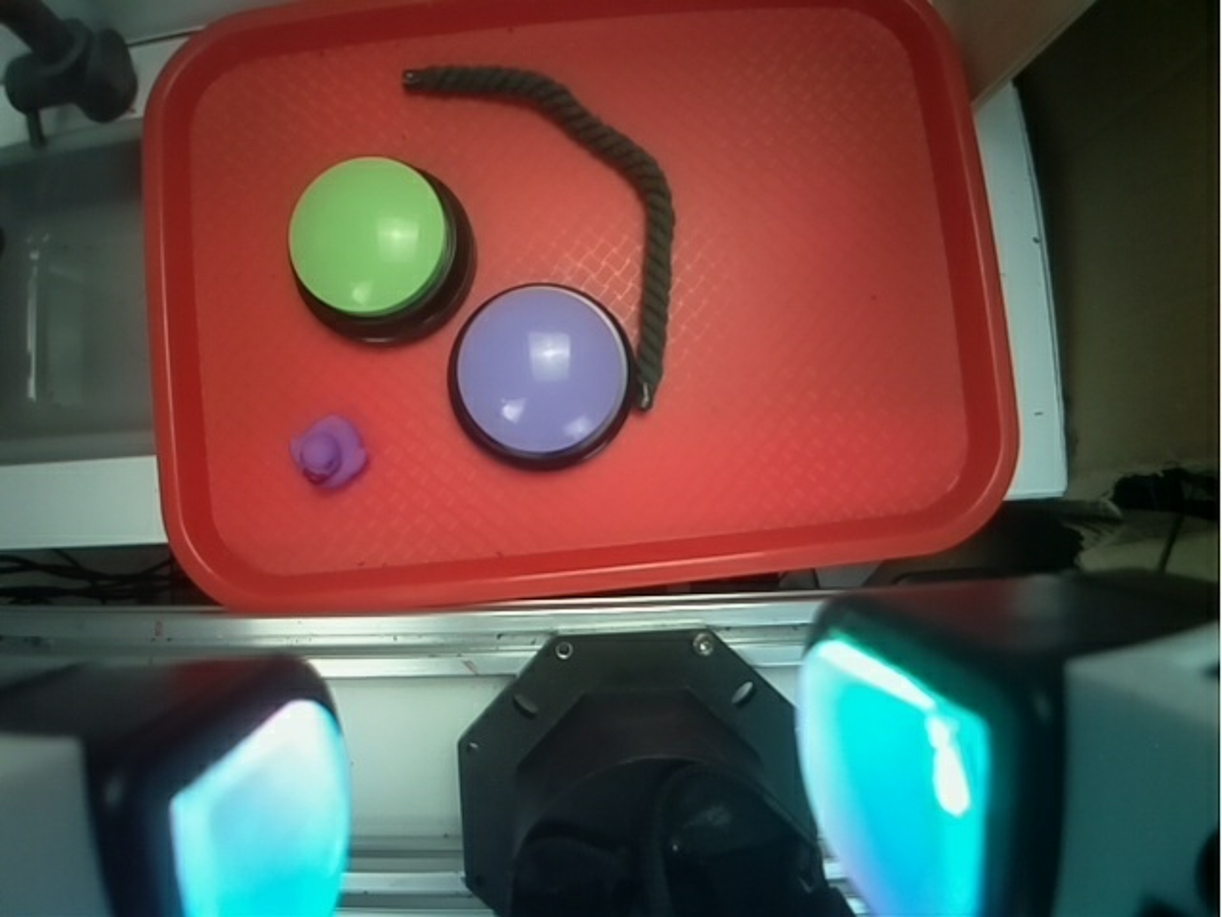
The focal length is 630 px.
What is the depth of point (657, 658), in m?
0.265
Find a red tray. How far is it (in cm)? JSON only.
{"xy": [841, 289], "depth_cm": 31.1}
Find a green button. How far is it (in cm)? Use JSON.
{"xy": [377, 237], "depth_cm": 27.3}
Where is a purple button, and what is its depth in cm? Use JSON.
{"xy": [539, 375], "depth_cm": 27.4}
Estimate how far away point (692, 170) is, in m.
0.311
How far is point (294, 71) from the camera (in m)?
0.309
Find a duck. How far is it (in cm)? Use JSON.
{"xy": [329, 451], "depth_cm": 28.3}
